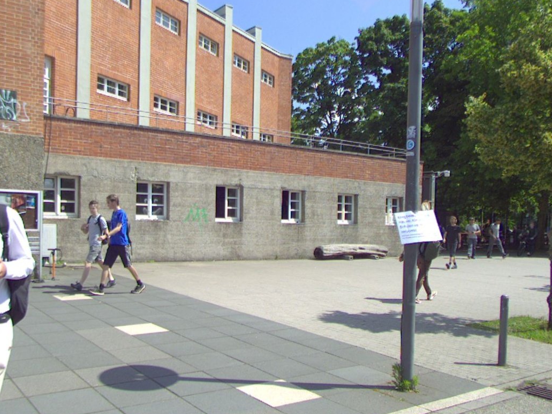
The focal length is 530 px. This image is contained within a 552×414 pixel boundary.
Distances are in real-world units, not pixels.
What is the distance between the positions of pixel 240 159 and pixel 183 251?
148 inches

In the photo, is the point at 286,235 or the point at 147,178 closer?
the point at 147,178

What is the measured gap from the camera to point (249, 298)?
997 cm

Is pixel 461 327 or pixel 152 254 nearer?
pixel 461 327

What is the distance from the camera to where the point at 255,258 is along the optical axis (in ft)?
61.6

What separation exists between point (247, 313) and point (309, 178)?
41.3 ft

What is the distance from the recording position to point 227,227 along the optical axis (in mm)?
18045

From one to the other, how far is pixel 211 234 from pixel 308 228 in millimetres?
4398

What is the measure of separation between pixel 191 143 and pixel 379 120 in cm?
2430

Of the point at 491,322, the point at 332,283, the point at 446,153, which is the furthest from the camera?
the point at 446,153

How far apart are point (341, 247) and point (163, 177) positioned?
7801 millimetres

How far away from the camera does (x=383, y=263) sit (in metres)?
19.7

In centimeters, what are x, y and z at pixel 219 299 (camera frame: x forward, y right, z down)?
(962, -104, 162)

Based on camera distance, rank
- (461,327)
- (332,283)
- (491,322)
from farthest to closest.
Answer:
(332,283) → (491,322) → (461,327)

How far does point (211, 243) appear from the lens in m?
17.6

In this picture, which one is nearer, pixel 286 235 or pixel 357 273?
pixel 357 273

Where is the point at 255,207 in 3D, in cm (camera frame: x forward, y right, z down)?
(1886, -77, 1)

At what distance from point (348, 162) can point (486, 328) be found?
551 inches

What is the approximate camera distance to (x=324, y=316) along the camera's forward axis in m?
8.63

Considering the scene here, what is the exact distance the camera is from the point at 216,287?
11204 mm

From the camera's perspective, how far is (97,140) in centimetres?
1503

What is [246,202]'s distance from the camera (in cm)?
1860

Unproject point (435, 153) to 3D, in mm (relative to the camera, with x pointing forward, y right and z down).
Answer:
(35251, 9764, -3165)
